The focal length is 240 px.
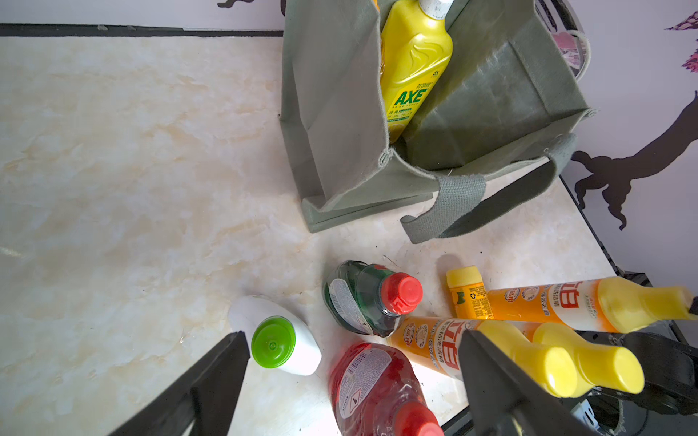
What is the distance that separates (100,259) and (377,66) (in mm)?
385

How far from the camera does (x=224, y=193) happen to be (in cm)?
36.8

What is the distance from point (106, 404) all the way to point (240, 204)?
0.823ft

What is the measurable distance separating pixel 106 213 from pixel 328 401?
371 mm

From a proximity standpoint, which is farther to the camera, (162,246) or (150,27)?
(150,27)

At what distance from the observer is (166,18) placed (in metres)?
0.440

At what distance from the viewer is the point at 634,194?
1.854 feet

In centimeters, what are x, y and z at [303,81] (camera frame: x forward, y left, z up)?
(28.3, 5.6, 14.0)

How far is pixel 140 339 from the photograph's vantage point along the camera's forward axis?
288mm

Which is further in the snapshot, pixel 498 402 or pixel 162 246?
pixel 162 246

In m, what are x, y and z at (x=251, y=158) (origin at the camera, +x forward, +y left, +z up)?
(0.397, 0.164, 0.077)

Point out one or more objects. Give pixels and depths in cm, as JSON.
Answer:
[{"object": "white bottle", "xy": [280, 339], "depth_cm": 16.0}]

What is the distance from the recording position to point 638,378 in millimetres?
177

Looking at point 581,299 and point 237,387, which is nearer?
point 237,387

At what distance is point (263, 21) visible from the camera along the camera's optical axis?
505 mm

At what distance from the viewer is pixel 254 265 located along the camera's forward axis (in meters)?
0.348

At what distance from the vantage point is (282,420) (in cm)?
30.1

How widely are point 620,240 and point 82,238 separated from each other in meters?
1.053
